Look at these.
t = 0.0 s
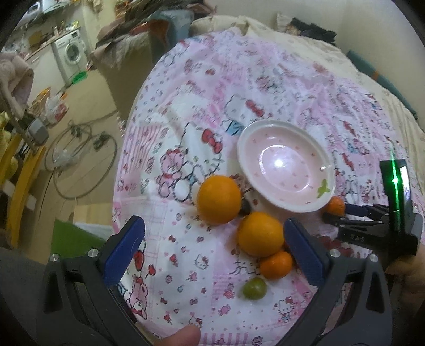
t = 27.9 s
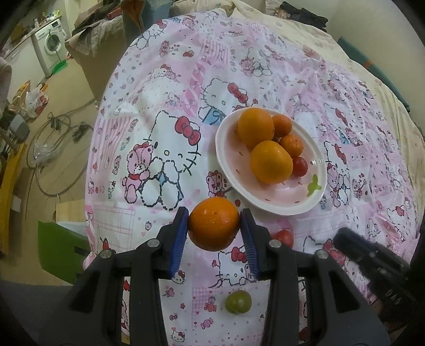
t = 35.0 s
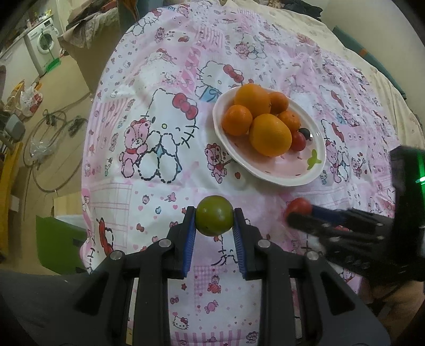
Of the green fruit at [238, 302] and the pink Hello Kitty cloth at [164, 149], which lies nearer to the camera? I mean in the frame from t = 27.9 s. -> the green fruit
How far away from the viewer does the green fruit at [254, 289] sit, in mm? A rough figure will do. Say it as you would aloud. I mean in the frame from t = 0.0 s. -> one hundred fifty-one millimetres
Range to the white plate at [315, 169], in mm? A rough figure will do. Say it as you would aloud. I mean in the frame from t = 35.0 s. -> two hundred eleven millimetres
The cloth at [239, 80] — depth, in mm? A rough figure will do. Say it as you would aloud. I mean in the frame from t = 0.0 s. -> four hundred eight millimetres
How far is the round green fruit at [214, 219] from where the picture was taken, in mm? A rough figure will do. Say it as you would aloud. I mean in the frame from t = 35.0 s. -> one hundred six millimetres
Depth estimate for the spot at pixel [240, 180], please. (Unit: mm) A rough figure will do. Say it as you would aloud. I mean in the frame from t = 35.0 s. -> two hundred eight millimetres
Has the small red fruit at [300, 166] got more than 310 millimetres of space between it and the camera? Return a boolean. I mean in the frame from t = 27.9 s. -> false
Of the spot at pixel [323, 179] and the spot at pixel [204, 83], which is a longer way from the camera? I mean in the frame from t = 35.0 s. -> the spot at pixel [204, 83]
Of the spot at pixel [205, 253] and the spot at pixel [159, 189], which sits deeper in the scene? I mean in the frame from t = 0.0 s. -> the spot at pixel [159, 189]
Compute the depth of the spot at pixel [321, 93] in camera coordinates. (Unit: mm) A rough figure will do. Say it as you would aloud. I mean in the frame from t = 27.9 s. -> three hundred seventy-four millimetres
